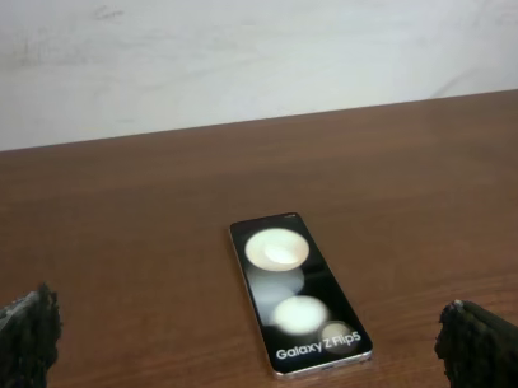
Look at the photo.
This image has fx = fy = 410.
[request] Estimate the phone's real width, not how big it looks in the image. In m, please. Roughly is fine.
[reply] 0.07
[request] please estimate depth for the phone
In m, please. Roughly is fine.
[reply] 0.29
